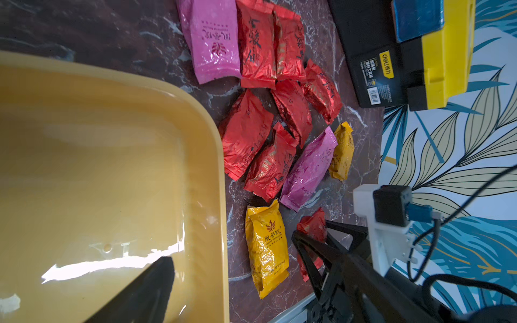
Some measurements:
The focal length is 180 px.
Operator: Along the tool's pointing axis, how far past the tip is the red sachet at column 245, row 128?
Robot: That'd be 5.8 inches.
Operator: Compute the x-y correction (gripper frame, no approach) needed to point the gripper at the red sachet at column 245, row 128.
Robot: Aligning the claw with the red sachet at column 245, row 128 in the gripper's frame takes 0.6 inches left and 0.9 inches up.
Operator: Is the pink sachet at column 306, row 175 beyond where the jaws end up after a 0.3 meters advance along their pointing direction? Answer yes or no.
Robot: no
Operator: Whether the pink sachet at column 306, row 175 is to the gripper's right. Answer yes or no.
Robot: yes
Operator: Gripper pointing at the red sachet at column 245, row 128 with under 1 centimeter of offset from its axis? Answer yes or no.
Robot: no
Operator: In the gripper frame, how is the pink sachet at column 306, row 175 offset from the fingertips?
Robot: You'd move 3.0 inches right, 2.4 inches down and 7.3 inches forward.
